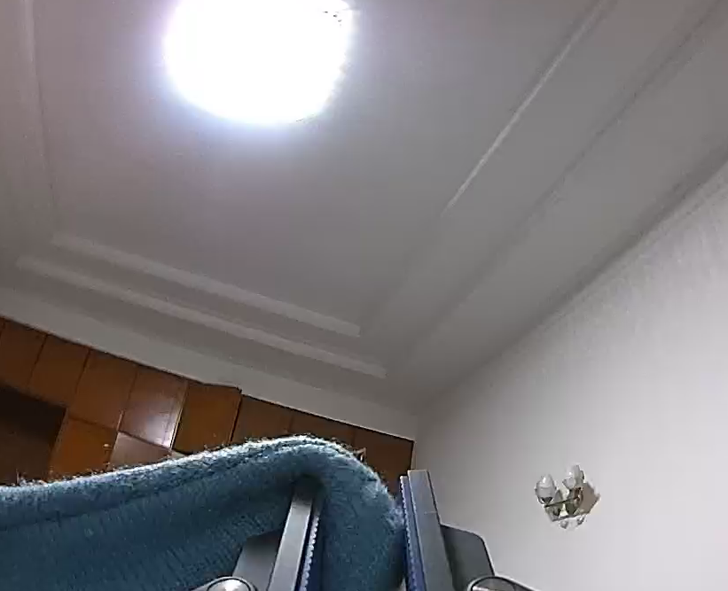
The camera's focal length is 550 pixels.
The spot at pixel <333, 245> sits 9.0 ft from the camera.
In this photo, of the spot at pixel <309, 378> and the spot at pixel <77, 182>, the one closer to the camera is the spot at pixel <77, 182>.
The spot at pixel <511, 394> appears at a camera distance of 9.5 ft.
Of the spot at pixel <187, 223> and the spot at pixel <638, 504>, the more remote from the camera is the spot at pixel <187, 223>.
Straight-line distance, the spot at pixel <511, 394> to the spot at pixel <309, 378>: 4.8 ft.
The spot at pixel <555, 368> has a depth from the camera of 8.4 ft.
